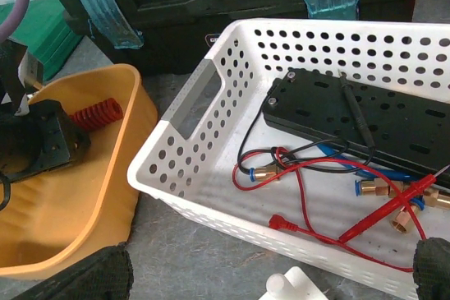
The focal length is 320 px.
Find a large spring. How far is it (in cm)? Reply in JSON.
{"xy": [95, 117], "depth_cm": 39.7}
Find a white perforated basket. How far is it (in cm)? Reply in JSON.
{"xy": [438, 62], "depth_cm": 27.6}
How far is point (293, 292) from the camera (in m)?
0.196
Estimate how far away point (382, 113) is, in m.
0.285
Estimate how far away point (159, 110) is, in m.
0.410
